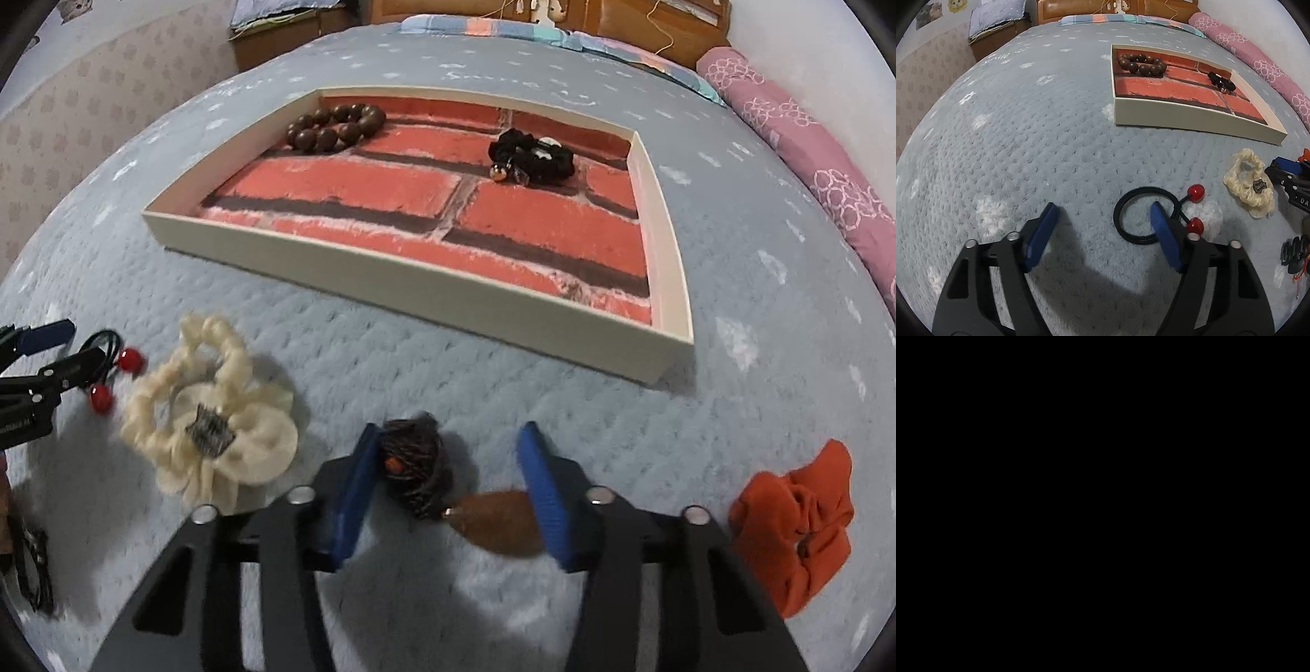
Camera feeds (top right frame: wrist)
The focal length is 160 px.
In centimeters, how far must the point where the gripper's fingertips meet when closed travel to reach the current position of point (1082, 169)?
3.6

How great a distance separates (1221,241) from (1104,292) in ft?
0.343

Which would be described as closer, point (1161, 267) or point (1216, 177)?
point (1161, 267)

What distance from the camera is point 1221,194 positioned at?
12.3 centimetres

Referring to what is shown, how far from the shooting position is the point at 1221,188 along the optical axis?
12.6 centimetres

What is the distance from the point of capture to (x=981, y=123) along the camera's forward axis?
0.181 m

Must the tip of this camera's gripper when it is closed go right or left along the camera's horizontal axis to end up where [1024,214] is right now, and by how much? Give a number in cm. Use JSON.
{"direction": "left", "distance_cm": 6.4}

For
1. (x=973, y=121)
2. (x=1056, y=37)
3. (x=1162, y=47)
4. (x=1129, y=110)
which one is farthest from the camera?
(x=1056, y=37)

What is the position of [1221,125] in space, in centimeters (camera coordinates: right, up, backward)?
(14.6, 4.8, -15.4)

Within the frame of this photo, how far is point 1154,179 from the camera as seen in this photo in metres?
0.135

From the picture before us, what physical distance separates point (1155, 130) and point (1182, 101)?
0.086 m

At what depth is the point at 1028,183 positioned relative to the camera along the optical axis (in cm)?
13.1

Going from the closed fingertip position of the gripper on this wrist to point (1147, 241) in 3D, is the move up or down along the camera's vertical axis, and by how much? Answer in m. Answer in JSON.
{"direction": "down", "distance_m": 0.021}

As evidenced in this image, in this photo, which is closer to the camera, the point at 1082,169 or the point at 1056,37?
the point at 1082,169

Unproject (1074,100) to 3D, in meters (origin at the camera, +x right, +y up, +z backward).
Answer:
(-0.038, 0.086, -0.199)

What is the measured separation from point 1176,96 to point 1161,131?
8.9cm

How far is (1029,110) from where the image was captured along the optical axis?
7.45 inches

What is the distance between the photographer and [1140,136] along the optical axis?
16.2 cm

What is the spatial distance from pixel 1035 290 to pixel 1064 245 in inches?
1.74

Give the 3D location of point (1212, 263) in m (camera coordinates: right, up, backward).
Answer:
(0.054, -0.049, -0.053)

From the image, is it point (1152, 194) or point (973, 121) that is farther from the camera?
point (973, 121)

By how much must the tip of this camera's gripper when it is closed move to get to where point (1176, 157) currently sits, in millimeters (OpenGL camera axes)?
(73, 42, -17)

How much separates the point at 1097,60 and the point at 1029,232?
340 mm

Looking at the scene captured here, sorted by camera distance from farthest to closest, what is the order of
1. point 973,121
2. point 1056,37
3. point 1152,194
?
point 1056,37 → point 973,121 → point 1152,194

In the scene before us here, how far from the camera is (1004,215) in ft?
0.367

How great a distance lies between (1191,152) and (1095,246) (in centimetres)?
13.1

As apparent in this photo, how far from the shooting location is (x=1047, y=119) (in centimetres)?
17.7
